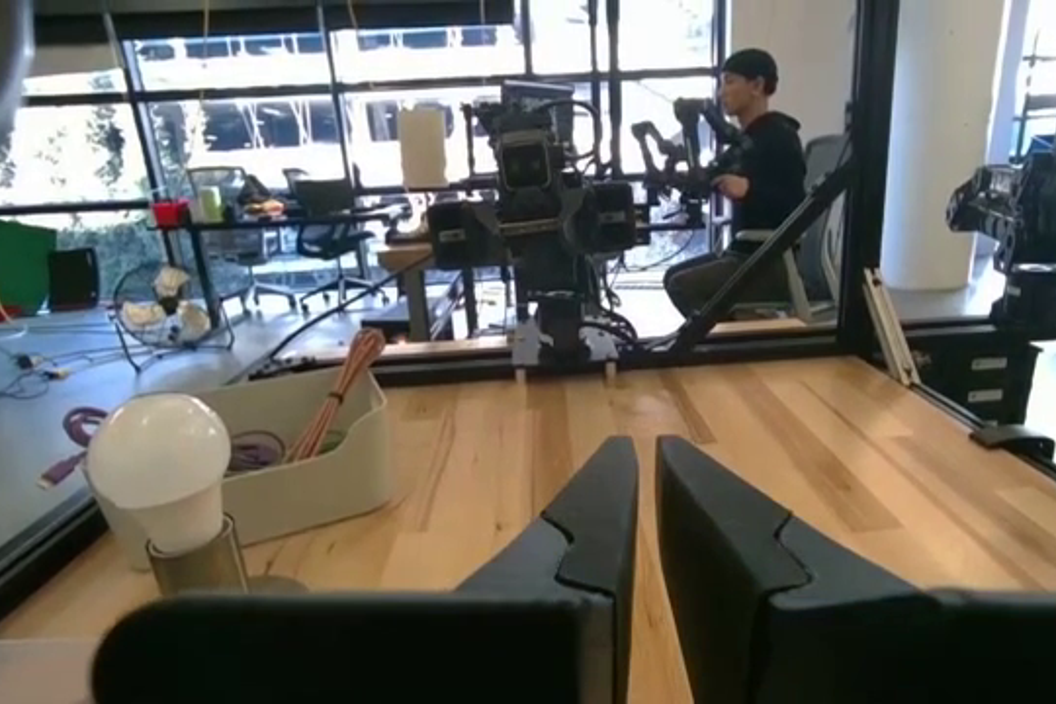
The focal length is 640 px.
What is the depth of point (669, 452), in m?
0.098
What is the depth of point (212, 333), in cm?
362.8
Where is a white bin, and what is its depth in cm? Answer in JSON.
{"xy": [286, 497], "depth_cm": 42.6}
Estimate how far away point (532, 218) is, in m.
0.582
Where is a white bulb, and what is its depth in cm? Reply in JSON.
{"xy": [161, 446], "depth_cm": 29.1}
